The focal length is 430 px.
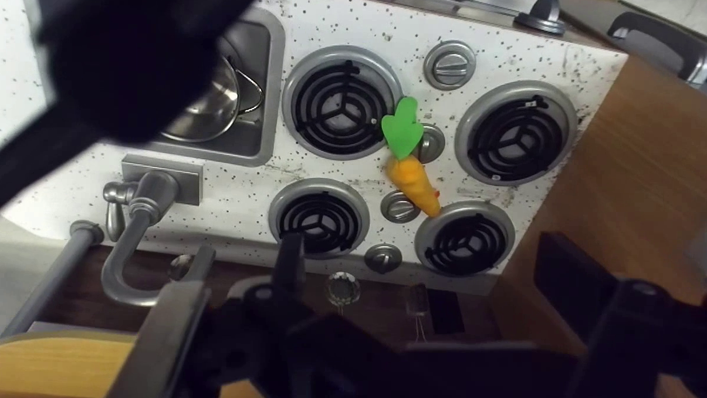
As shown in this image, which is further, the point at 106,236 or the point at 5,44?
the point at 106,236

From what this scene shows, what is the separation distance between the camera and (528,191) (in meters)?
0.518

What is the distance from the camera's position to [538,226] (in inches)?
20.49

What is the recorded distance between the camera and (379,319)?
1.904 feet

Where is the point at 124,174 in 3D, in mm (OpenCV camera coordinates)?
(-276, -29, 519)

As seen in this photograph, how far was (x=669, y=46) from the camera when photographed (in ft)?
1.351

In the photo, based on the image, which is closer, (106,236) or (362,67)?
(362,67)

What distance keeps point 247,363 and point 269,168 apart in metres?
0.436

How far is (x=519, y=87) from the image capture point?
440mm

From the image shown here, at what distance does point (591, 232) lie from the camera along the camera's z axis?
0.427 metres

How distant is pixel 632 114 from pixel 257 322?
1.376 ft

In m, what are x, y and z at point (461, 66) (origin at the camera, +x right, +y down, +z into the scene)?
(0.109, -0.135, 0.436)

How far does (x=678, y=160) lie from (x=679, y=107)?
4.5 centimetres

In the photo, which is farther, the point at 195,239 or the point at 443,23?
the point at 195,239

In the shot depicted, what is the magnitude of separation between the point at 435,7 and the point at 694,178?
0.269 meters

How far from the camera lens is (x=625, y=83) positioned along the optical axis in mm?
408

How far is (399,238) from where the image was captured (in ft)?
1.895

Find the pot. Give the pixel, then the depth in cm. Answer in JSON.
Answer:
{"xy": [206, 116], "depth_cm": 49.1}
